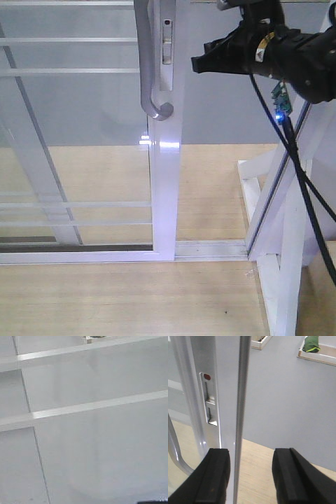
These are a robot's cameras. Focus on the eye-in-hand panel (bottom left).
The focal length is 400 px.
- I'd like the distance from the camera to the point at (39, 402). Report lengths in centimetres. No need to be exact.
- It's roughly 43 centimetres from the lens.
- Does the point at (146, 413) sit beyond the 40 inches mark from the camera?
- Nope
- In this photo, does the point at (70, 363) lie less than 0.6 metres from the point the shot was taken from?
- Yep
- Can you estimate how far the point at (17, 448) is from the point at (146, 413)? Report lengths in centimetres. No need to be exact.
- That's roughly 16 centimetres.
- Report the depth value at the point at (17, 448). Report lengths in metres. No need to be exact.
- I'd estimate 0.48 metres.
